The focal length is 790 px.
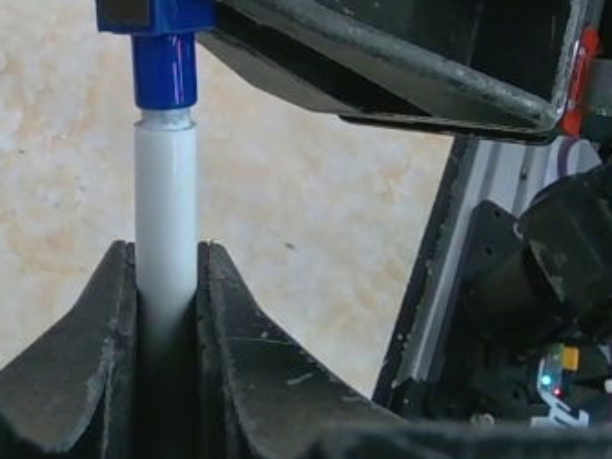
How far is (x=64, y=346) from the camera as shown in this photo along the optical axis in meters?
0.09

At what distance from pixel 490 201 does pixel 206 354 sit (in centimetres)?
54.3

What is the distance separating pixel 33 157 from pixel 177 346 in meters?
0.38

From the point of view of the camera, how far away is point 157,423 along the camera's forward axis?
0.12m

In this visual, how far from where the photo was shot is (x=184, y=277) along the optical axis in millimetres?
114

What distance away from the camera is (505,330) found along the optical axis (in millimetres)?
534

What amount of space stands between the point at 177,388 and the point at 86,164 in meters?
0.38

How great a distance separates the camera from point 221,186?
519 millimetres

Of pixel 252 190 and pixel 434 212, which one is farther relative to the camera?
pixel 434 212

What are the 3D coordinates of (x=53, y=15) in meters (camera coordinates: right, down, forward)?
(-0.175, -0.149, 0.519)

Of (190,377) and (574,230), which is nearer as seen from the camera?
(190,377)

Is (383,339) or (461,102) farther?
(383,339)

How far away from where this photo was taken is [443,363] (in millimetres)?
524

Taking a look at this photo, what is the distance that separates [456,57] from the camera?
0.14 metres

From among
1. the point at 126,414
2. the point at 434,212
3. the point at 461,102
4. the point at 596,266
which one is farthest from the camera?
the point at 434,212

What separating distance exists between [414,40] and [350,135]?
0.48m

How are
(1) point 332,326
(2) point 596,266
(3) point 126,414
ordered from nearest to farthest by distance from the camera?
(3) point 126,414
(2) point 596,266
(1) point 332,326

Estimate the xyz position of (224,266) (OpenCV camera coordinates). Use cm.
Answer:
(-1.4, 0.6, 13.7)

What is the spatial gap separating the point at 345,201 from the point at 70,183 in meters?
0.20

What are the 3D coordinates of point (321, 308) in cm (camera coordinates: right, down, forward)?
(0.8, 4.9, 51.1)

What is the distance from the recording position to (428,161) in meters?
0.64

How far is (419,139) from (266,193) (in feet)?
0.55

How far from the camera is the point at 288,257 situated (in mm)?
518
